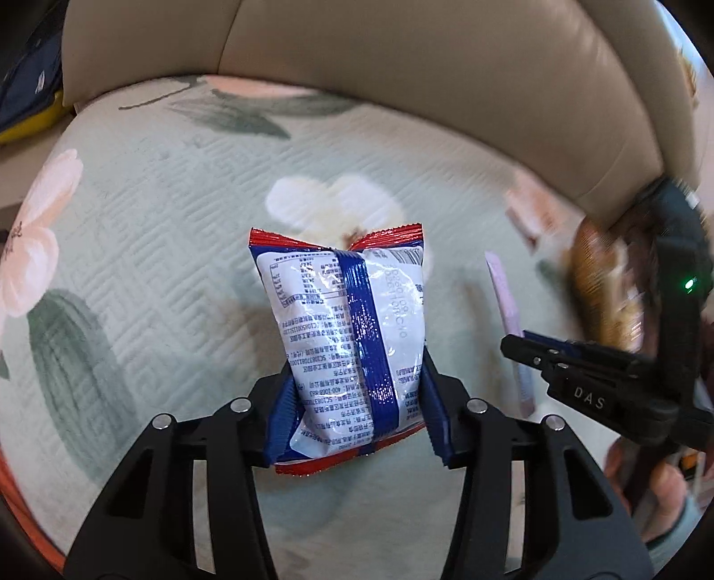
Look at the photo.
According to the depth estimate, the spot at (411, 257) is 4.5 in from the camera.
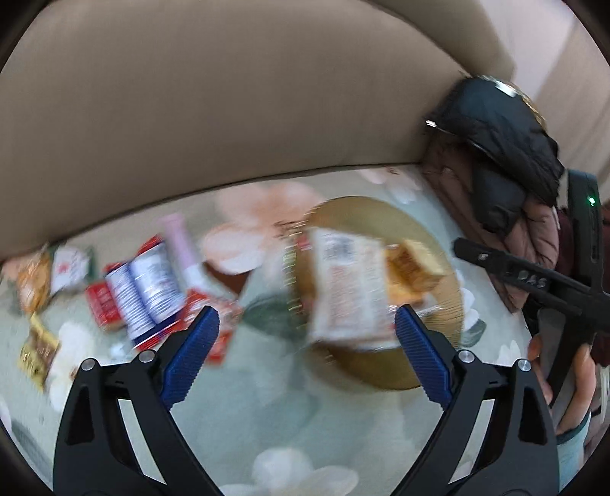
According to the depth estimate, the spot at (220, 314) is 9.2 in from the camera.
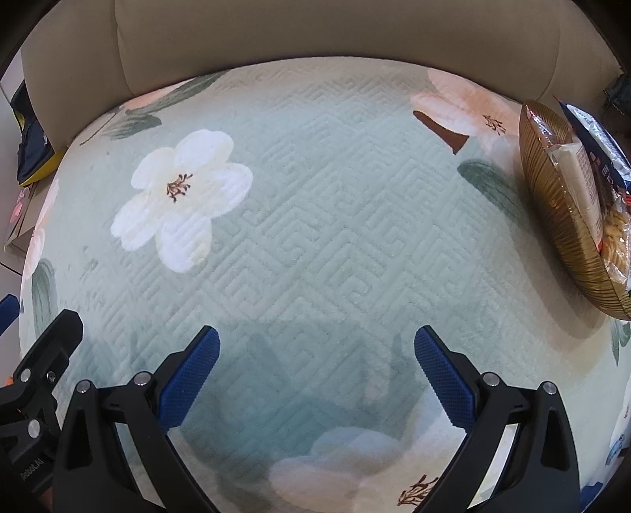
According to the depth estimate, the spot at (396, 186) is 6.9 in from the camera.
